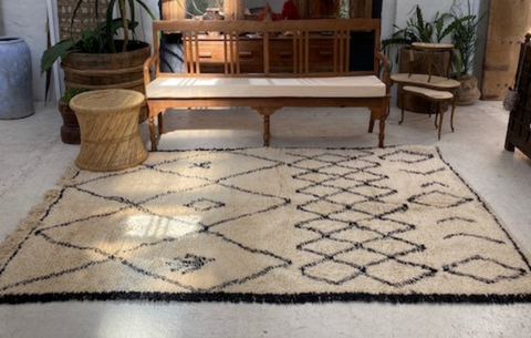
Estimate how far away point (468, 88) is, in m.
5.793
